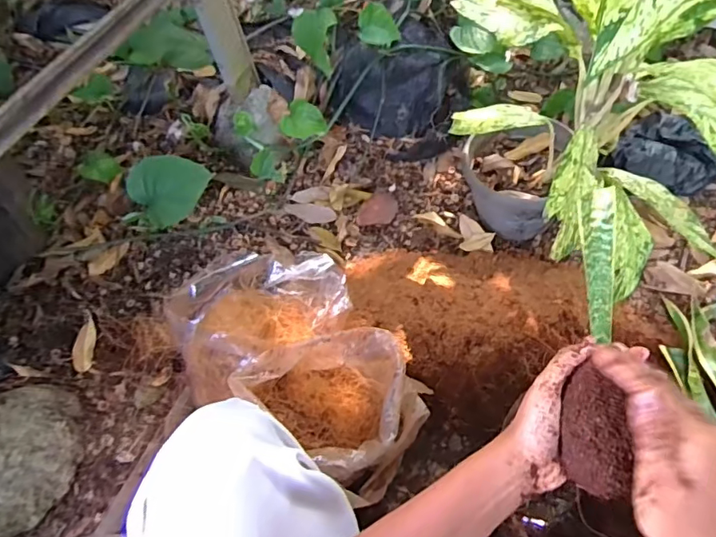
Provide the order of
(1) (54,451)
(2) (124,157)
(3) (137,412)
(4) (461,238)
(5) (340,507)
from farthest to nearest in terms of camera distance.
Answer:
(2) (124,157), (4) (461,238), (3) (137,412), (1) (54,451), (5) (340,507)

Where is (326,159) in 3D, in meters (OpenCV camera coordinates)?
(-0.071, -0.252, 1.194)

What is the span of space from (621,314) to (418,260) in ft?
1.325

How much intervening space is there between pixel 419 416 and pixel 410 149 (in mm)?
679

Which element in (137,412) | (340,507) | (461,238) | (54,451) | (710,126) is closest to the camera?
(340,507)

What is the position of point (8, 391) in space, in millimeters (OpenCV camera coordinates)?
(-560, 198, 878)

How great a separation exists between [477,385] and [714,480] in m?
0.578

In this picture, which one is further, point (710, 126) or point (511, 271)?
point (511, 271)

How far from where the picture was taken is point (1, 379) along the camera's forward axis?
2.934 feet

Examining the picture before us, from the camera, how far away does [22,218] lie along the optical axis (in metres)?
1.037

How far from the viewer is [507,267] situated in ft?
3.272

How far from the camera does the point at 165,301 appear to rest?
1.030 m

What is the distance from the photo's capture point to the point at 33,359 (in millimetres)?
934

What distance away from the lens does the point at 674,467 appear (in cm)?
30.6

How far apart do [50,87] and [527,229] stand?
868 mm

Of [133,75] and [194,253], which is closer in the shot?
[194,253]

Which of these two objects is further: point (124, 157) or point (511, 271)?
point (124, 157)

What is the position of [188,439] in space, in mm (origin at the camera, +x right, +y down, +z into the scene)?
(-144, 146, 456)

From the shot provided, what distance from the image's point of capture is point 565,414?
39.9 cm

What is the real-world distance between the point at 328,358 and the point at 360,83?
63.4 centimetres

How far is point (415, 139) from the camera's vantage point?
1177mm

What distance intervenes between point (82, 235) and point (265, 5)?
0.890m

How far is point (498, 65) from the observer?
1.118m
